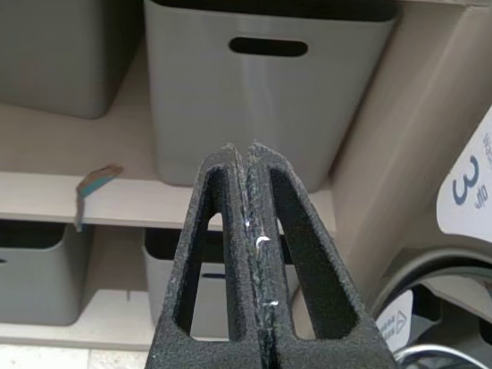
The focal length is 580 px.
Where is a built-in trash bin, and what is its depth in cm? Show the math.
Position in the image: (262, 54)
Edge pixels: (150, 83), (361, 95)
Span in the image = √((361 − 150)² + (95 − 83)²) = 211 px
True span ≈ 23.1 cm
Distance from the camera = focal length × true span / span in the image = 580 × 23.1 / 211 = 63.5 cm
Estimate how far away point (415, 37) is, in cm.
53.1
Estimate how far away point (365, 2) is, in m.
0.592
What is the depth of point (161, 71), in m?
0.621
